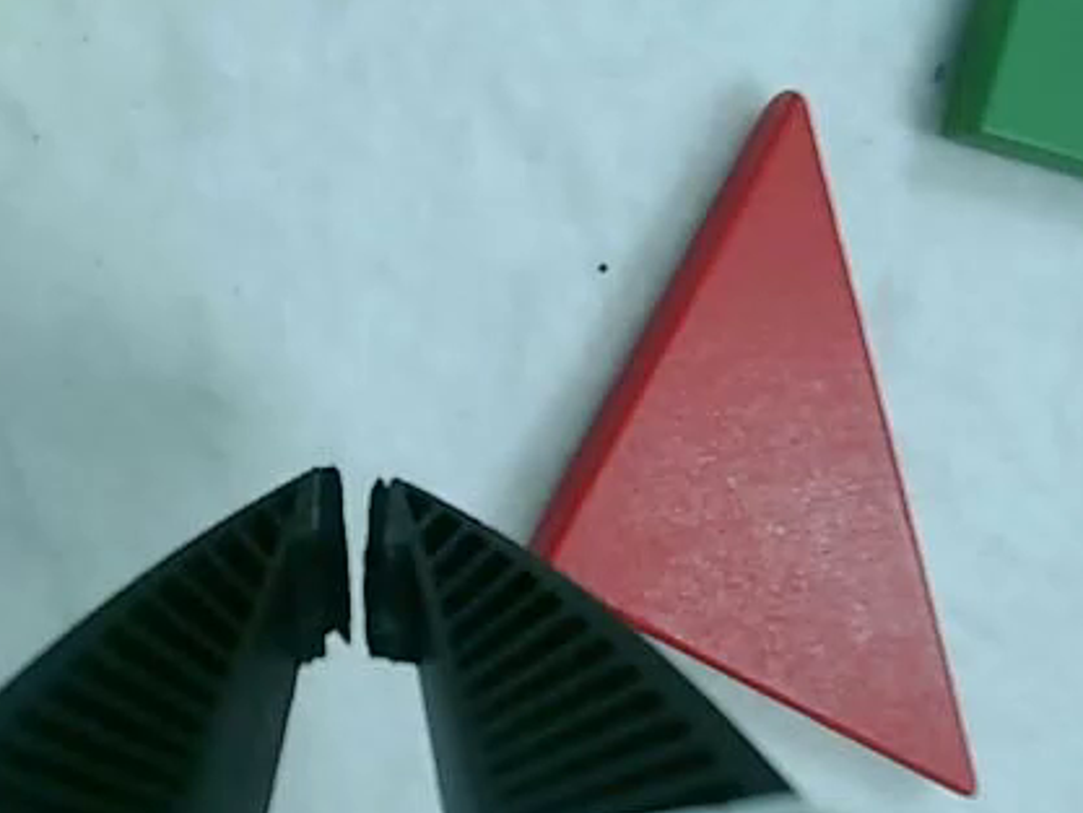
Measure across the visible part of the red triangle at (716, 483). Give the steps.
Actual span ≈ 4.5 cm
Edges: (535, 529), (893, 439)
Apparent span = √((893 - 535)² + (529 - 439)²) = 369 px
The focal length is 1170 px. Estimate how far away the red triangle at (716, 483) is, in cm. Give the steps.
Depth = focal length × actual span / apparent span = 1170 × 4.5 / 369 = 14.3 cm
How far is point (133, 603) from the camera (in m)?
0.102
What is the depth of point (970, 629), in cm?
15.2
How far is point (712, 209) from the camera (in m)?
0.145
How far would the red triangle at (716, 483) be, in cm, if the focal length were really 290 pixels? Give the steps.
Depth = focal length × actual span / apparent span = 290 × 4.5 / 369 = 3.5 cm
